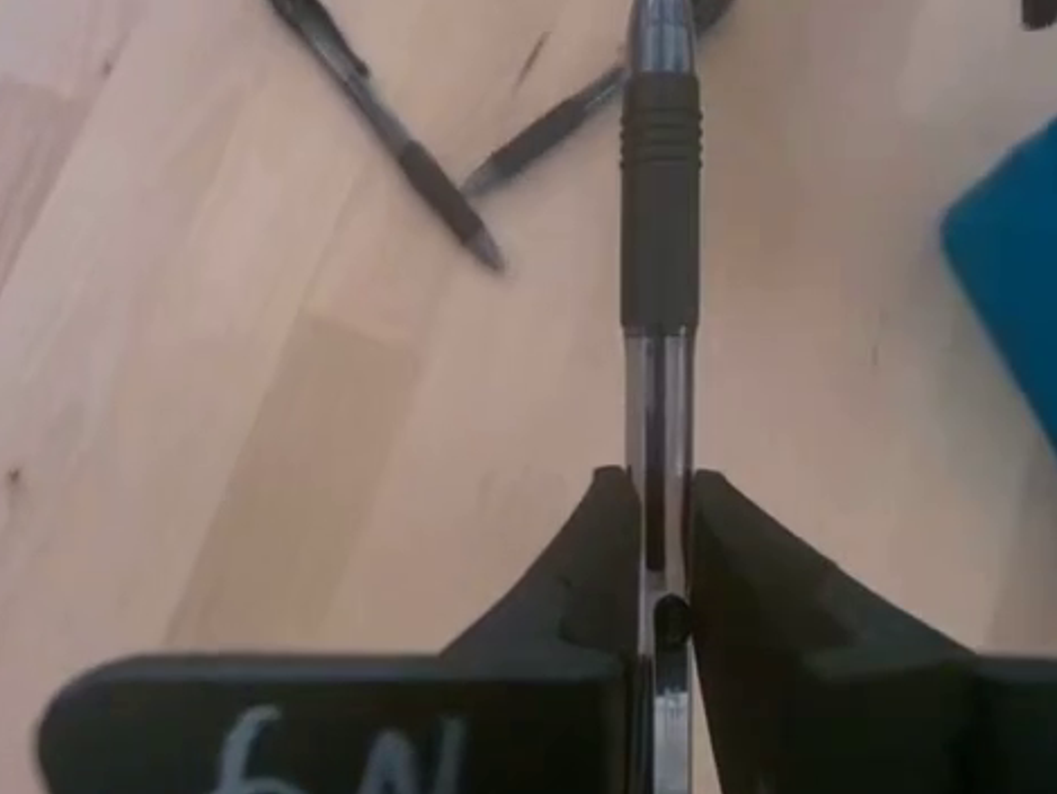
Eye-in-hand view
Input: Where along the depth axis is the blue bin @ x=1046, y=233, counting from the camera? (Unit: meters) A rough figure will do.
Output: 0.24 m
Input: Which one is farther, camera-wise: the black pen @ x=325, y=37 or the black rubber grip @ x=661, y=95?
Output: The black pen
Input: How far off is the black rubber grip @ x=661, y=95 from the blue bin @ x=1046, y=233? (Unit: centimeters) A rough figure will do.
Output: 21 cm
